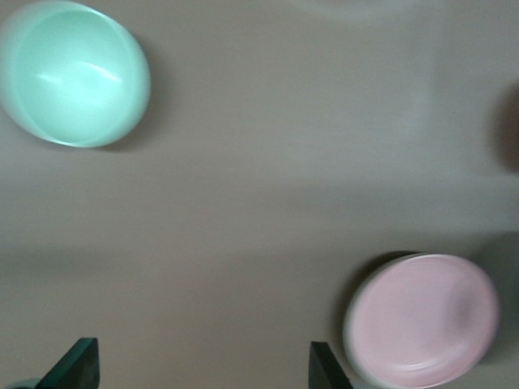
**Question:** How much should the claw move across and up or down to aim at the light blue plate @ <71, 77>? Use a full sentence.
**Answer:** The end effector points straight at the light blue plate @ <71, 77> after shifting 161 millimeters to the left and 203 millimeters up.

**Question:** What is the depth gap between the gripper fingertips and the light blue plate @ <71, 77>, along the approach direction only? Use a full sentence.
**Answer:** Measured along the approach axis, the fingertips are short of the light blue plate @ <71, 77> by 243 millimeters.

**Question:** How far in front of the end effector tip, along its axis, is the pink plate @ <421, 323>? Use a full sentence.
**Answer:** The along-axis distance from the fingertips to the pink plate @ <421, 323> works out to 323 millimeters.

**Question:** how far sideways is the pink plate @ <421, 323> from the tool tip
Use a full sentence.
**Answer:** To be in line with the pink plate @ <421, 323>, the fingertips should slide 281 millimeters to the right.

